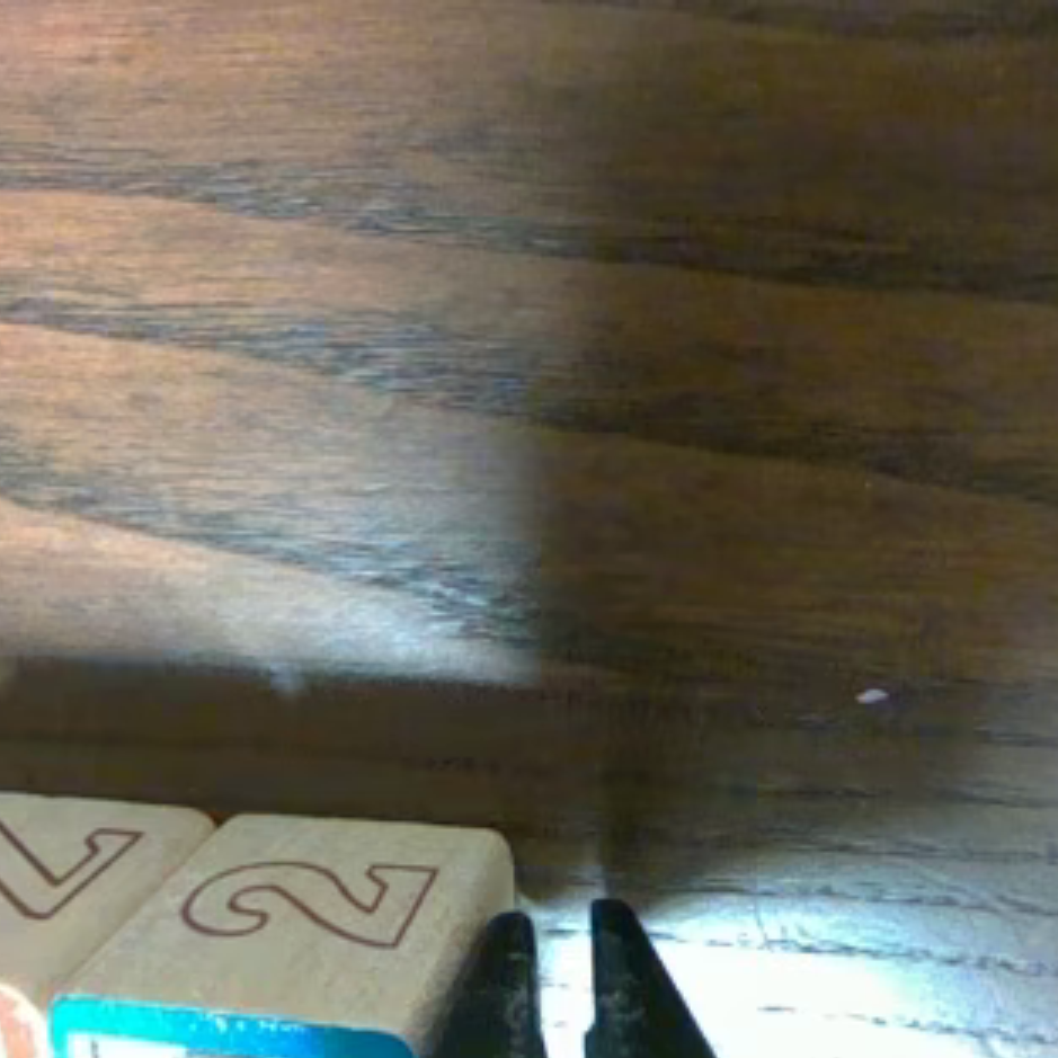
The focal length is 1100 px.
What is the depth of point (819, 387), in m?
0.086
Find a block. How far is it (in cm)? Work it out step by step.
Position in the image: (245, 1019)
Edges: (52, 1017), (434, 1011)
Size in pixels = sqrt((434 - 52)^2 + (1017 - 1011)^2) = 382 px
Physical size ≈ 2.8 cm
Distance from the camera = focal length * physical size / size in pixels = 1100 * 2.8 / 382 = 8.1 cm
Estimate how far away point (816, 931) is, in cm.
9.9
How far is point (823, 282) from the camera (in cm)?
8.4
